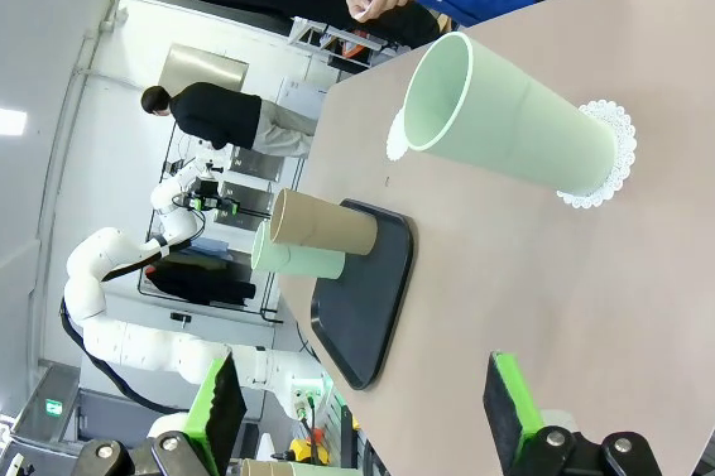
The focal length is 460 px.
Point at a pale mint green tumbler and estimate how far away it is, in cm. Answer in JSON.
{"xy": [475, 110], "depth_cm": 26.6}
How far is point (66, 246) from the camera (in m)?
3.771
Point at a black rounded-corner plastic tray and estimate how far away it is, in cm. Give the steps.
Position in the image: (355, 306)
Endpoints: (337, 365), (384, 210)
Size in the image = √((384 - 337)² + (365 - 210)²) = 162 px
Physical size ≈ 26.0 cm
Distance from the camera = focal length · physical size / size in the image = 460 · 26.0 / 162 = 73.8 cm
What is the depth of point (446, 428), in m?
0.455
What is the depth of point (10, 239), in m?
2.804
